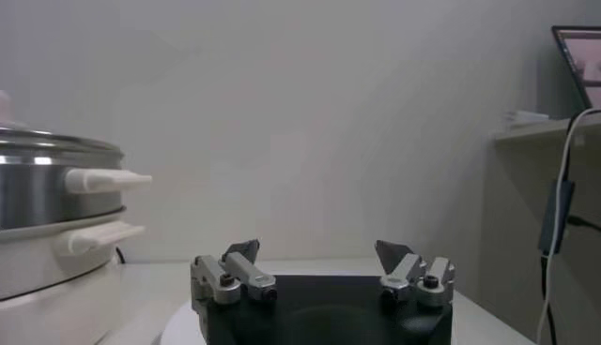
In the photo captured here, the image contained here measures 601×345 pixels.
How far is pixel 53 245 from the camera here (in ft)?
0.924

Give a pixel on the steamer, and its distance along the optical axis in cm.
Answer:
[42,202], 27.3 cm

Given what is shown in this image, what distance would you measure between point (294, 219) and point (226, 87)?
0.331m

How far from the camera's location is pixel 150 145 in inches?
26.20

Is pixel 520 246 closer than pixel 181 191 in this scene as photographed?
No

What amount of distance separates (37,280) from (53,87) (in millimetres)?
548

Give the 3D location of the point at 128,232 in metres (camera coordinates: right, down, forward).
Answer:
(-0.194, 0.065, 0.337)

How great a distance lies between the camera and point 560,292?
784 mm

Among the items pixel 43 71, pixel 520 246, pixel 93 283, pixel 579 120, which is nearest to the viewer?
pixel 93 283

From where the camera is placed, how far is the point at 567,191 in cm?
50.1

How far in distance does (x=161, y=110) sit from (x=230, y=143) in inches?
6.53

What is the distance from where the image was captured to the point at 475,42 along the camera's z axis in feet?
2.424

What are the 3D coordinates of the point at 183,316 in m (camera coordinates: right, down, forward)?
(-0.140, 0.166, 0.356)

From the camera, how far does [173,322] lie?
34.0cm

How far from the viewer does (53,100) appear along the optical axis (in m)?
0.646

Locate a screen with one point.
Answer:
(578,55)

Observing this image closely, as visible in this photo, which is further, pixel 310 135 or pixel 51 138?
pixel 310 135

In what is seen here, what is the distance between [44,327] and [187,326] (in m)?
0.127

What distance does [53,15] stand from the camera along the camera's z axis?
0.644 metres
